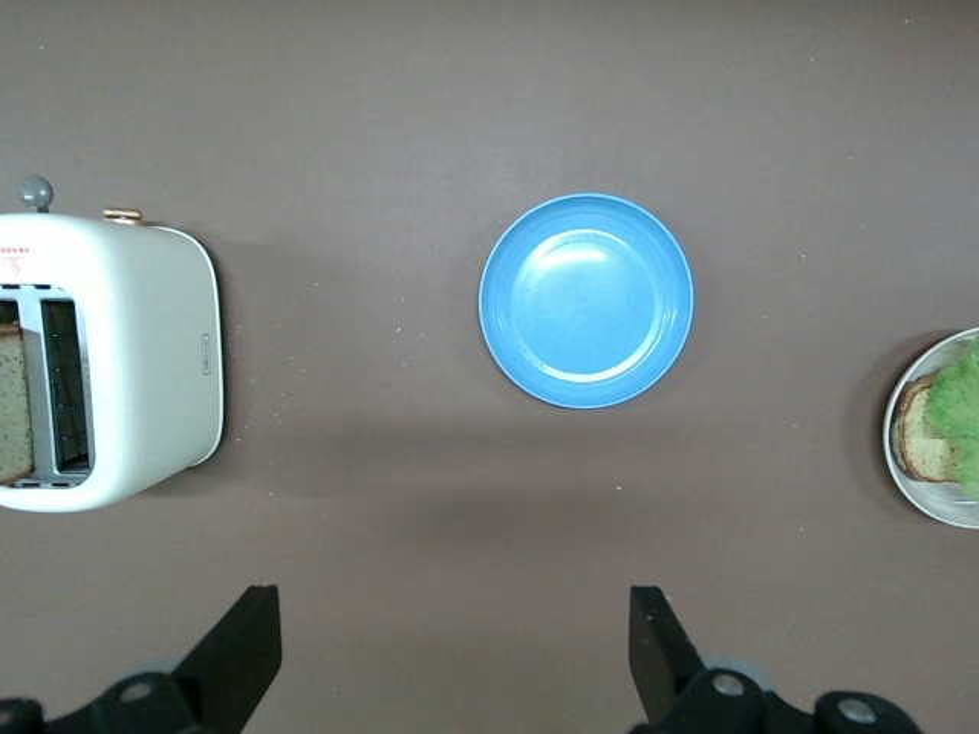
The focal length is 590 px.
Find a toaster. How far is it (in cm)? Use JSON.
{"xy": [110, 297], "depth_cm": 42.1}
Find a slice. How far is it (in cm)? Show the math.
Position in the image: (16, 409)
Edge pixels: (16, 326), (16, 479)
Span in the image = 479 - 326 = 153 px
Physical span: about 11.0 cm
Depth = focal length * physical span / span in the image = 590 * 11.0 / 153 = 42.4 cm
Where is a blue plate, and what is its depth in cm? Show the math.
Position in the image: (586, 289)
Edge pixels: (479, 300), (693, 300)
Span in the image = 693 - 479 = 214 px
Physical span: about 19.9 cm
Depth = focal length * physical span / span in the image = 590 * 19.9 / 214 = 54.9 cm
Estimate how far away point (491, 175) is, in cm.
55.6
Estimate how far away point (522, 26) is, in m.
0.54
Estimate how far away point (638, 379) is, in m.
0.56
